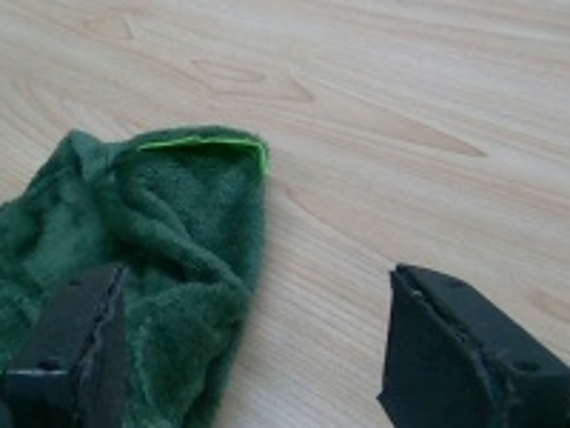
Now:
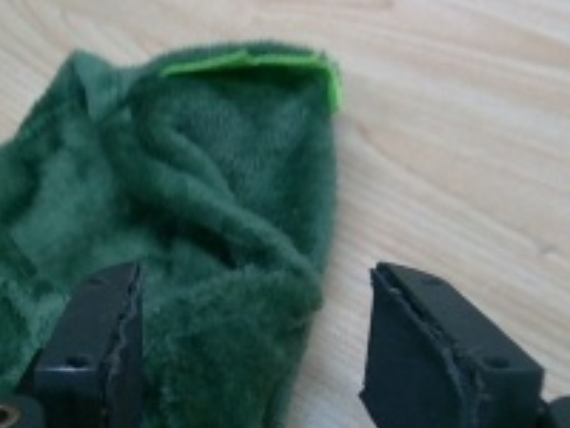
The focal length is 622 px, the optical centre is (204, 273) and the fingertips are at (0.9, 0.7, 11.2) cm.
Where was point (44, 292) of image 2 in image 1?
[46, 304]
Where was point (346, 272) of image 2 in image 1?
[272, 292]
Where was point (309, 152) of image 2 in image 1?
[244, 206]
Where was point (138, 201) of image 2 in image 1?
[119, 240]
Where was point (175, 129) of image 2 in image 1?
[147, 188]
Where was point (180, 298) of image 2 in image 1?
[149, 301]
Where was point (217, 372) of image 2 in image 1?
[173, 345]
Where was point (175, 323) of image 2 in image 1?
[146, 318]
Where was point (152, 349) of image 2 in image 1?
[131, 335]
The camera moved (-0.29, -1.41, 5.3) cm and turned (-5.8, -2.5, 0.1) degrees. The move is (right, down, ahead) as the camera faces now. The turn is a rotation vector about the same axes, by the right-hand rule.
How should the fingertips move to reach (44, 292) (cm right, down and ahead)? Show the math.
In image 1: (46, 304)
Lens distortion: small
Without the rotation = (46, 304) rotated by (5.8, 2.5, -0.1) degrees = (75, 241)
Disparity in y = 241 - 292 = -51 px
Pixels from centre = 241 - 273 = -32 px
Depth = (focal length * move down - pixels from centre * move ahead) / disparity = (622 * (-1.41) - (-32) * 5.3) / (-51) = (-877.02 - (-169.6)) / (-51) = -707.42 / (-51) = 13.9 cm
Right of the camera = (x - centre x) * depth / focal length = (44 - 204) * 13.9 / 622 = -3.6 cm
Down from the camera = (y - centre y) * depth / focal length = (292 - 273) * 13.9 / 622 = 0.4 cm
From the fingertips = (right, down, depth) - fingertips = (-3.6, 0.4, 13.9) - (0.9, 0.7, 11.2) = (-4.5, -0.3, 2.7) cm
Between the fingers? no
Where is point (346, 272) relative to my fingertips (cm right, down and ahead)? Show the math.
In image 1: (272, 292)
Lens distortion: small
Without the rotation = (272, 292) rotated by (5.8, 2.5, -0.1) degrees = (300, 229)
Disparity in x = 300 - 346 = -46 px
Pixels from centre = 300 - 204 = 96 px
Depth = (focal length * move right - pixels from centre * move ahead) / disparity = (622 * (-0.29) - 96 * 5.3) / (-46) = (-180.38 - 508.8) / (-46) = -689.18 / (-46) = 15.0 cm
Right of the camera = (x - centre x) * depth / focal length = (346 - 204) * 15.0 / 622 = 3.4 cm
Down from the camera = (y - centre y) * depth / focal length = (272 - 273) * 15.0 / 622 = 0.0 cm
From the fingertips = (right, down, depth) - fingertips = (3.4, 0.0, 15.0) - (0.9, 0.7, 11.2) = (2.5, -0.7, 3.8) cm
Between the fingers? no
